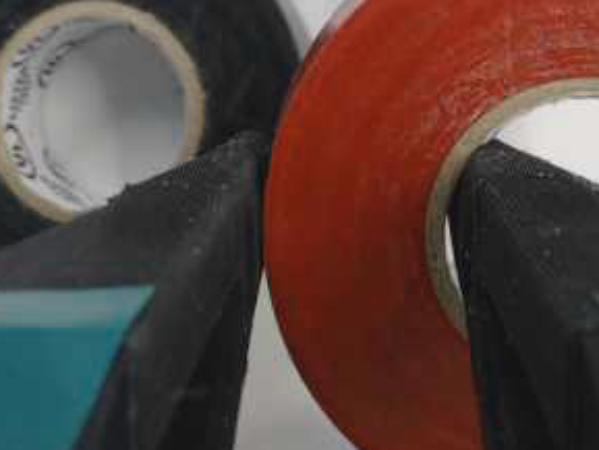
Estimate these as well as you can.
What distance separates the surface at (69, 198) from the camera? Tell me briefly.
Estimated at 22.6 centimetres.
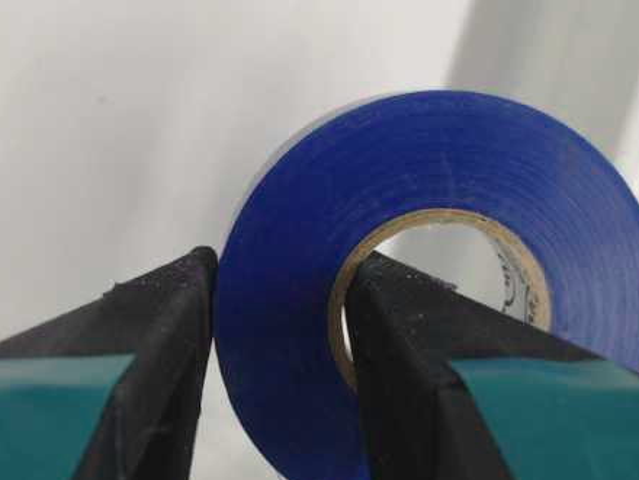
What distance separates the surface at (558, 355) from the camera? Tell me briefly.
Estimated at 9.6 centimetres.
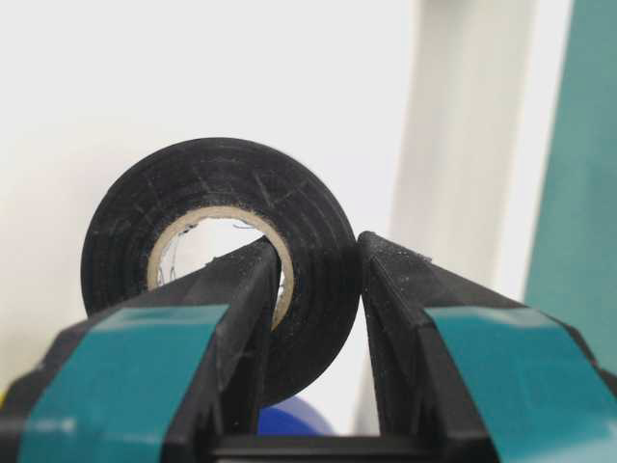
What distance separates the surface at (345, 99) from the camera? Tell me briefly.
Estimated at 22.9 centimetres.
